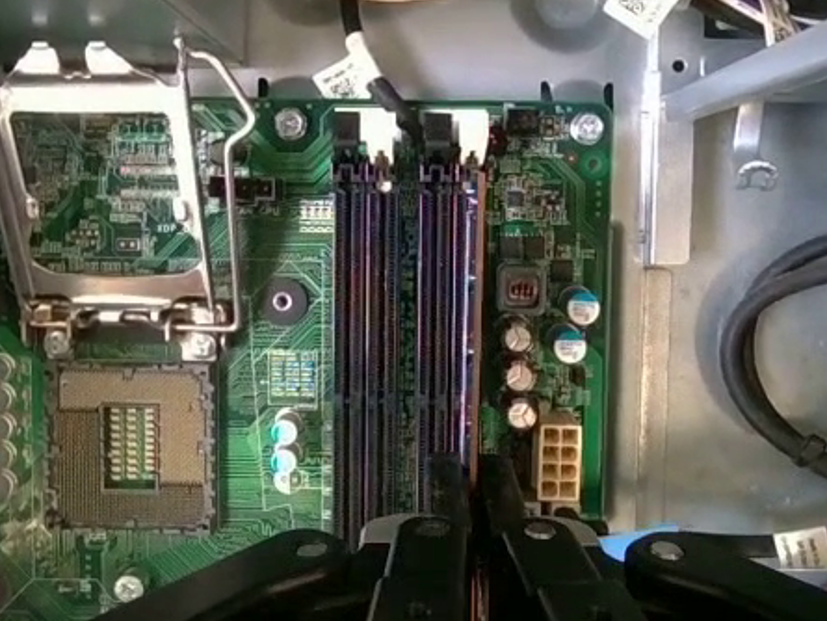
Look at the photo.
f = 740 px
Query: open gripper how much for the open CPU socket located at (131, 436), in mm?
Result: 39 millimeters
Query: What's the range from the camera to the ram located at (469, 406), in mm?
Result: 170 millimeters
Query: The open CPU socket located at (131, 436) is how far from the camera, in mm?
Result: 182 millimeters
